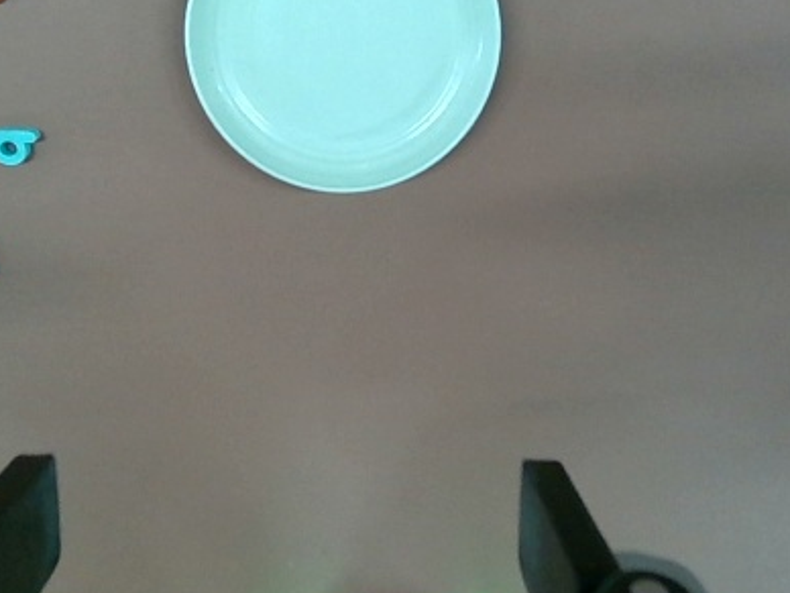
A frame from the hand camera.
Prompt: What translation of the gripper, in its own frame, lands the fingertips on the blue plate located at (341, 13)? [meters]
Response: Right 0.009 meters, up 0.133 meters, forward 0.367 meters

